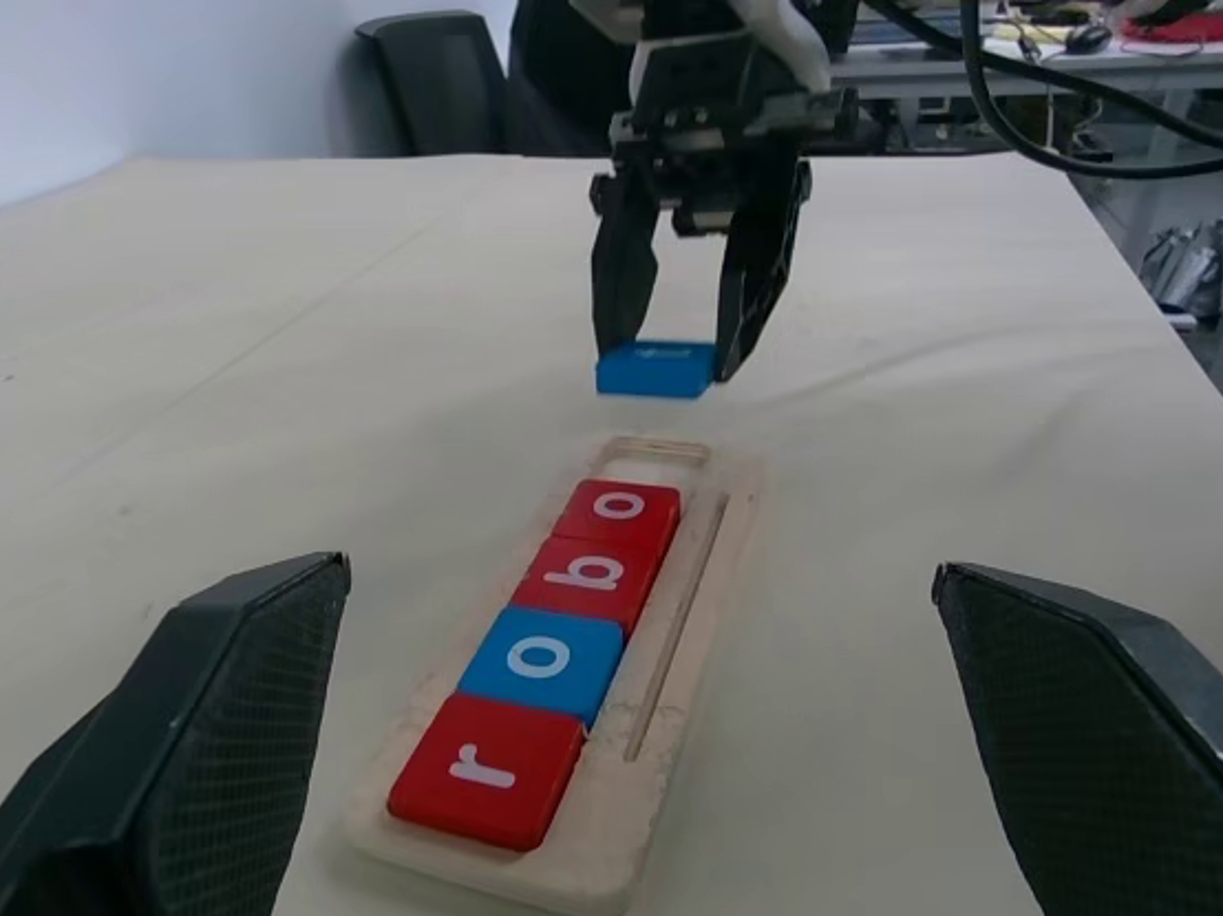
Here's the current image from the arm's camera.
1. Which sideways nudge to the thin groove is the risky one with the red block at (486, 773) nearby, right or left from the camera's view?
Left.
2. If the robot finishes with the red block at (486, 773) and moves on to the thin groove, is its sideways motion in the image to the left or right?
Right.
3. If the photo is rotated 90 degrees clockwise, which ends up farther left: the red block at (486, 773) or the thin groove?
The red block.
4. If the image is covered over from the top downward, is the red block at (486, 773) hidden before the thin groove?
No.
